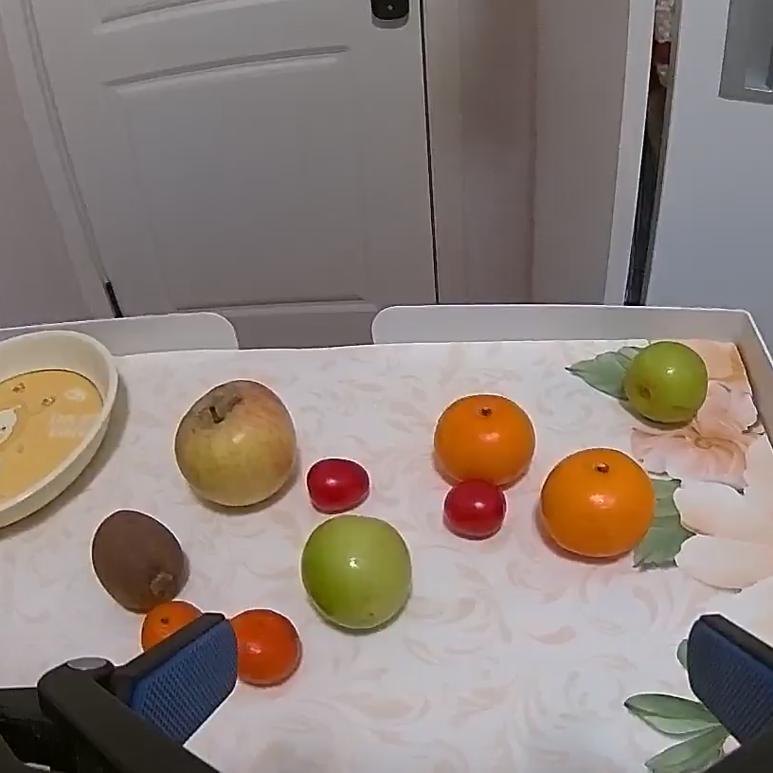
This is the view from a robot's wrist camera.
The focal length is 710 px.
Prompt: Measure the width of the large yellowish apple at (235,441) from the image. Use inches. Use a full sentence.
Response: In reality, the large yellowish apple at (235,441) is 2.7 inches wide.

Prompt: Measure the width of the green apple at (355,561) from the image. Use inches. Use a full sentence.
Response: In reality, the green apple at (355,561) is 2.1 inches wide.

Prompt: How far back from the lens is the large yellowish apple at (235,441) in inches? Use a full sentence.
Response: The range from the camera to the large yellowish apple at (235,441) is 14.8 inches.

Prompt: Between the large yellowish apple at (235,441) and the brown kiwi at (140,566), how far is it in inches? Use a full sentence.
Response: distance from the brown kiwi at (140,566) to the large yellowish apple at (235,441) is roughly 3.4 inches

